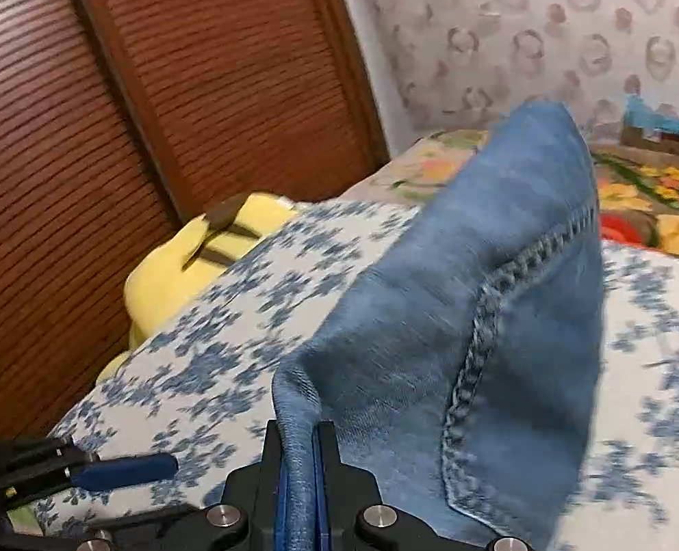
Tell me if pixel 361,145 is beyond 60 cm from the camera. Yes.
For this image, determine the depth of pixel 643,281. ~29.0 cm.
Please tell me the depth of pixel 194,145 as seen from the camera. ~84.1 cm.
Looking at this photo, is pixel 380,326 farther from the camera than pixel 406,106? No.
